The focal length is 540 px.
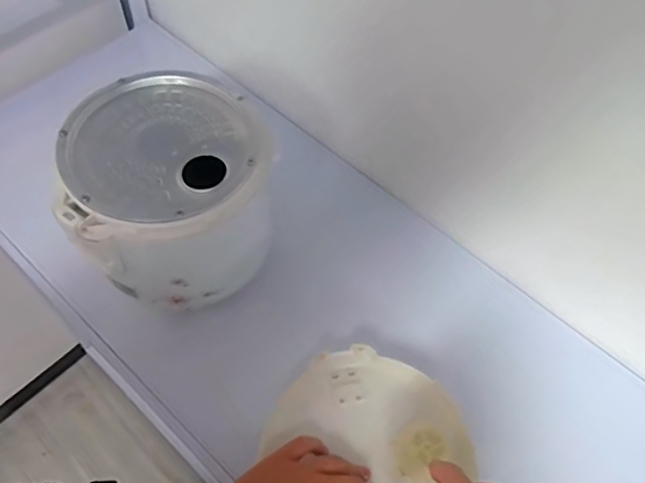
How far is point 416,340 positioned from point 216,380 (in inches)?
10.26

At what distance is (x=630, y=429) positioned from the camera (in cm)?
66.9

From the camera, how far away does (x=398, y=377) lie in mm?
574

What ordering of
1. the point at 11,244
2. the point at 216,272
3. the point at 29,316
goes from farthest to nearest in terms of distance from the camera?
1. the point at 29,316
2. the point at 11,244
3. the point at 216,272

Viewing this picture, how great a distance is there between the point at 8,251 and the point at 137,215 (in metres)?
0.444

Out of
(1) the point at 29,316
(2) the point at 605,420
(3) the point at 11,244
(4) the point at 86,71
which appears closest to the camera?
(2) the point at 605,420

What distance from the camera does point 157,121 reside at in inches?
22.05

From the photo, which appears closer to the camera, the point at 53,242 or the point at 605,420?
the point at 605,420

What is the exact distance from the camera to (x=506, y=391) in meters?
0.720

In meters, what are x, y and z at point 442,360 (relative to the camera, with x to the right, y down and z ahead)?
(0.159, 0.158, 0.718)

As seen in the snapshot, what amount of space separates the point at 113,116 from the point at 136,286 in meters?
0.181

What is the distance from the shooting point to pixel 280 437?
54.4 centimetres

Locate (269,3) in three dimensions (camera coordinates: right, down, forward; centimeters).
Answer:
(-9.2, -41.2, 94.0)

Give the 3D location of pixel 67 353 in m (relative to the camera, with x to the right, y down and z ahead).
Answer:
(-0.740, 0.327, 1.575)

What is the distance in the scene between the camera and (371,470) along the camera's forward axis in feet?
1.758

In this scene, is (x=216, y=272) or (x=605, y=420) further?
(x=605, y=420)

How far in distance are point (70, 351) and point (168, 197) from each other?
127.2 centimetres

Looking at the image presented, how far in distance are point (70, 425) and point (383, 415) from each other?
1351mm

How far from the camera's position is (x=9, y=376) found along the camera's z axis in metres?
1.456

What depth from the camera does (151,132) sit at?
0.549 meters

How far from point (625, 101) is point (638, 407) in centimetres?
37.8

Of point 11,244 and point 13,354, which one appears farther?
point 13,354

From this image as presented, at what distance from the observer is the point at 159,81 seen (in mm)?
581
